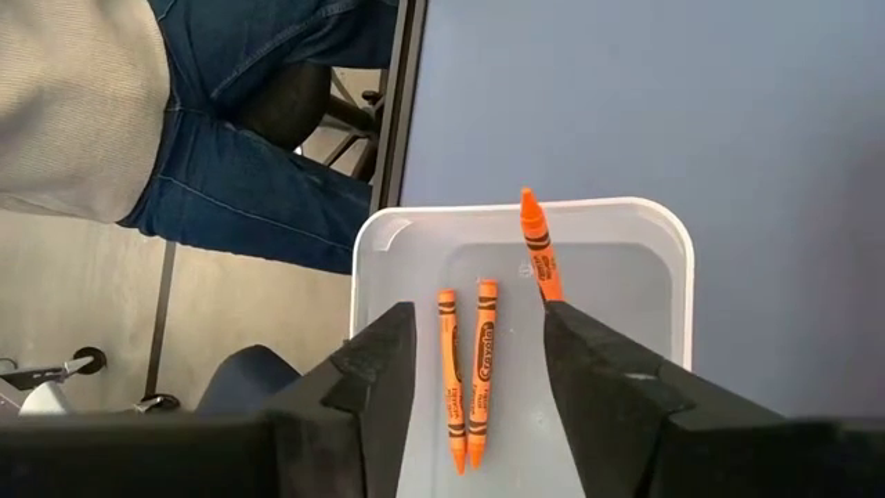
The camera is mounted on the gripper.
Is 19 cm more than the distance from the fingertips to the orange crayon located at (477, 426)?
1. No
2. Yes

2

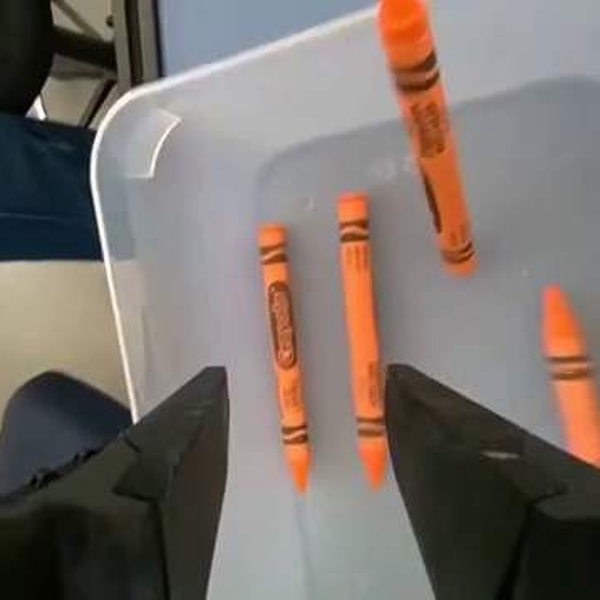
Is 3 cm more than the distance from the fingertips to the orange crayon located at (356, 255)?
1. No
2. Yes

1

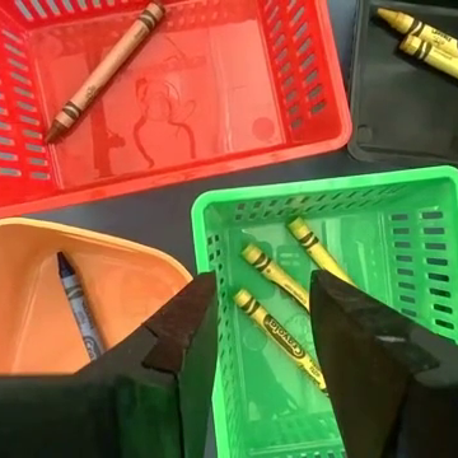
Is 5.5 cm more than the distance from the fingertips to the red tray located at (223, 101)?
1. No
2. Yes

1

